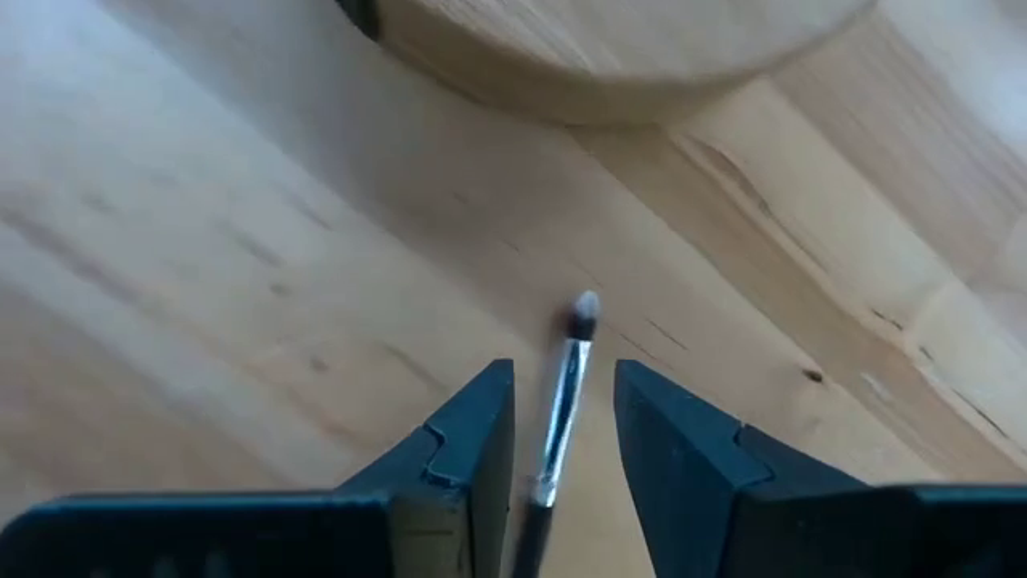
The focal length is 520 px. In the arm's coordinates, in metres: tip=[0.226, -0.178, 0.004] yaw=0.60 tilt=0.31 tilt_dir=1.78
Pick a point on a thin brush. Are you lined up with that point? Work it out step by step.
Thin brush: at (562, 386)
Going straight down, the gripper lands at: (560, 367)
Error right in the picture: about 0.001 m
Error up in the picture: about -0.004 m
Picture right, in the arm's axes = (cos(yaw), sin(yaw)) = (cos(0.60), sin(0.60)) = (0.825, 0.565)
Picture up, in the arm's axes = (-sin(yaw), cos(yaw)) = (-0.565, 0.825)
Move = error right * picture right + error up * picture up = 0.001 * (0.825, 0.565) + (-0.004) * (-0.565, 0.825) = (0.003, -0.003) m
New position = tip + move = (0.226, -0.178) + (0.003, -0.003) = (0.229, -0.181) m
Distance to move = sqrt(0.003^2 + (-0.003)^2) = 0.004 m
Lined up (within 0.02 m)? 0.004 < 0.02, so yes
